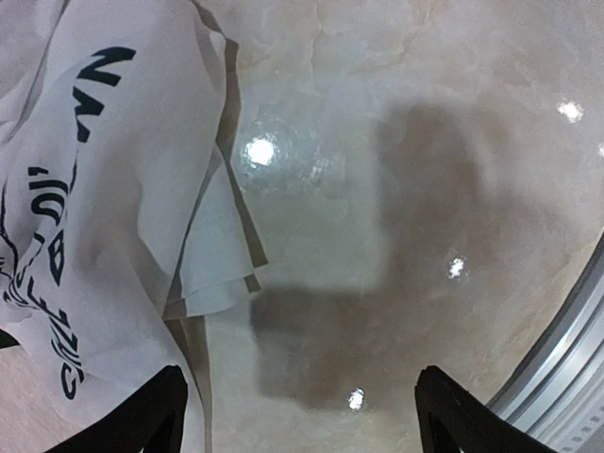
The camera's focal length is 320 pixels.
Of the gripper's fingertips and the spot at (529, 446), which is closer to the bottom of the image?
the spot at (529, 446)

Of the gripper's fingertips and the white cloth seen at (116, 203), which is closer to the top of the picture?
the white cloth seen at (116, 203)

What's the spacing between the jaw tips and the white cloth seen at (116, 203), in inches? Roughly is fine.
3

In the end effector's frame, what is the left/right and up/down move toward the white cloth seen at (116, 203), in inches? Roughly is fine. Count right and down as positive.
[-3, -2]

